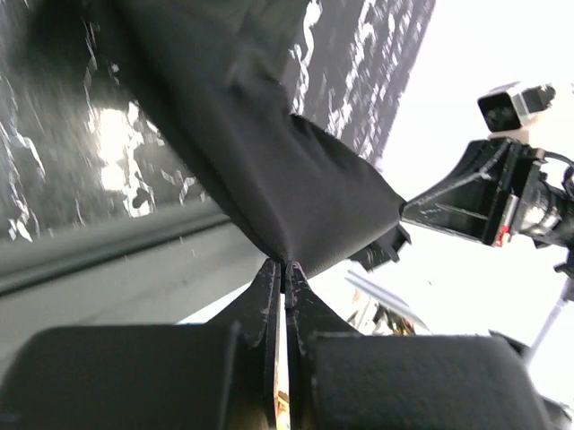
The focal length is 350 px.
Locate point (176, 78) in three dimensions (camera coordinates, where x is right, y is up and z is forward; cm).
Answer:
(-7.4, 9.3, 22.9)

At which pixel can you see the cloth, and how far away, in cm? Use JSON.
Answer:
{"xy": [259, 144], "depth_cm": 26.1}

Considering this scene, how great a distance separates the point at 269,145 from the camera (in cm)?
26.8

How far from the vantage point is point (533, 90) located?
330mm

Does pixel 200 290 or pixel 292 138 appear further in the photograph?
pixel 200 290

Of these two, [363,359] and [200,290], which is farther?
[200,290]

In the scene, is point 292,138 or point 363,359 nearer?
point 363,359

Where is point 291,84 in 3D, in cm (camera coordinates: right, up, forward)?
(0.3, 15.3, 39.9)

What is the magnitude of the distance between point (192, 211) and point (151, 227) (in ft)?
0.158

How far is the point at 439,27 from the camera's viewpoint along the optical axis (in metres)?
0.689

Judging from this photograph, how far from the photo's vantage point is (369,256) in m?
0.531

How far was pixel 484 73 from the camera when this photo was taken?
0.667 meters

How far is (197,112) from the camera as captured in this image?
236mm

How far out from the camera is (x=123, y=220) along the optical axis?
11.64 inches

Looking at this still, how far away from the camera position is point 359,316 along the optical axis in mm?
1403

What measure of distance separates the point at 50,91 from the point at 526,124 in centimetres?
39.8

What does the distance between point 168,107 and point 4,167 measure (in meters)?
0.104
